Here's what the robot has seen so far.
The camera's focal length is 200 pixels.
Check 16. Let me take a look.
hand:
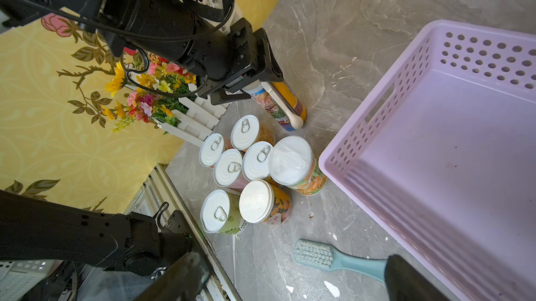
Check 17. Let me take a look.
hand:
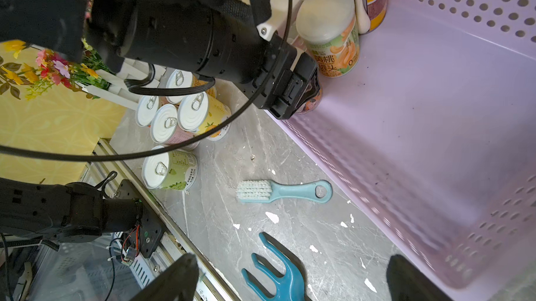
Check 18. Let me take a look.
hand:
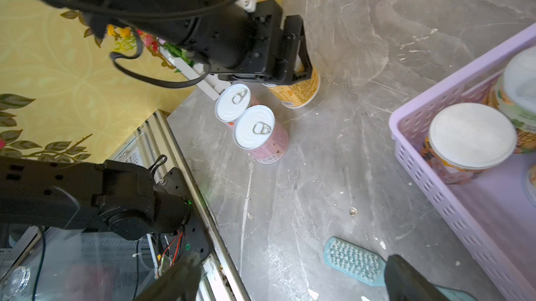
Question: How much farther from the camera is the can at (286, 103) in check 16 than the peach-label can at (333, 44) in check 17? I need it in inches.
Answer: 4.2

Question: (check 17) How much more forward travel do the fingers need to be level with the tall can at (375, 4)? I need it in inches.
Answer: 10.4

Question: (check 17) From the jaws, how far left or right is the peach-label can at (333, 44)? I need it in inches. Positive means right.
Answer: 2.2

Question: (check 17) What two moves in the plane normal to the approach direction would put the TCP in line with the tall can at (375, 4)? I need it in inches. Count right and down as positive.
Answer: 4.6, -5.3

